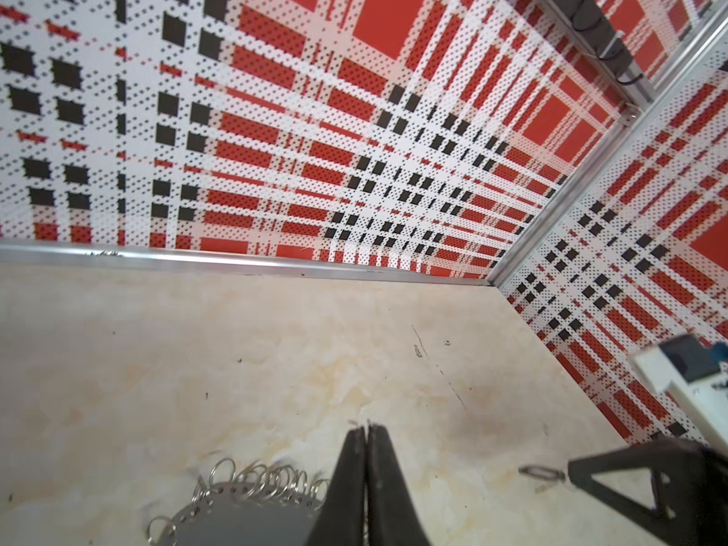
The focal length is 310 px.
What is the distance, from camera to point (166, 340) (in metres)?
0.325

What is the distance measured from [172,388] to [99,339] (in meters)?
0.084

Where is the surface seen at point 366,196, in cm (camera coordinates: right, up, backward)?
(0.6, 12.4, -52.8)

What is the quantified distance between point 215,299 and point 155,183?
15.4 cm

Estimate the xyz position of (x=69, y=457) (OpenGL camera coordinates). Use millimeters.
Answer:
(-221, -129, -233)

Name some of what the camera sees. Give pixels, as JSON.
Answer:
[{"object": "split rings", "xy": [263, 480]}]

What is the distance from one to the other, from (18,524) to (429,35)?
0.554 meters

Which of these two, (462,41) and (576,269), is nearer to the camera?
(462,41)

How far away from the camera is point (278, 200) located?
0.469 m

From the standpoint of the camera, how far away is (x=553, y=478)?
1.379ft

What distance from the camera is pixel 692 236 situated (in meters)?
0.544

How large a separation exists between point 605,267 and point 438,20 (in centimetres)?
57.8

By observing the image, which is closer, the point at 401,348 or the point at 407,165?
the point at 401,348

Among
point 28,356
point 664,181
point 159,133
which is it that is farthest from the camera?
point 664,181

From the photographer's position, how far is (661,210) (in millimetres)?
579

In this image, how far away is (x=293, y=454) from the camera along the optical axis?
301 millimetres

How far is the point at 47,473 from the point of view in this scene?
0.223 metres

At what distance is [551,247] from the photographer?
739 millimetres
